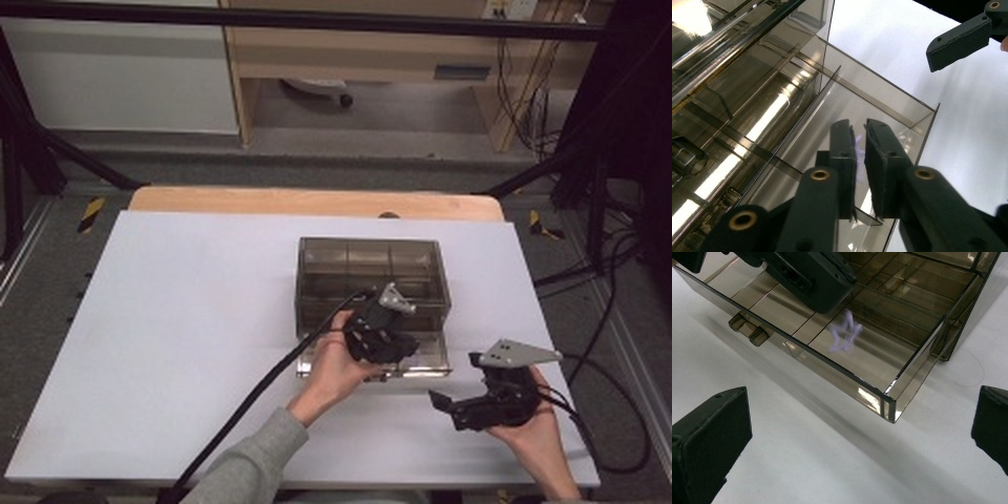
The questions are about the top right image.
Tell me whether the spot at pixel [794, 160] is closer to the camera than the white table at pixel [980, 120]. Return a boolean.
True
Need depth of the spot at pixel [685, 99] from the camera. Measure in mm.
66 mm
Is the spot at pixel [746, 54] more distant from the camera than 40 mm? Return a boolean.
True
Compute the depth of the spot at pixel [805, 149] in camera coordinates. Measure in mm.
172 mm
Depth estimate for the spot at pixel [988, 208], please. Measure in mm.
177 mm
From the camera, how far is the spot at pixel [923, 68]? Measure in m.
0.236 m
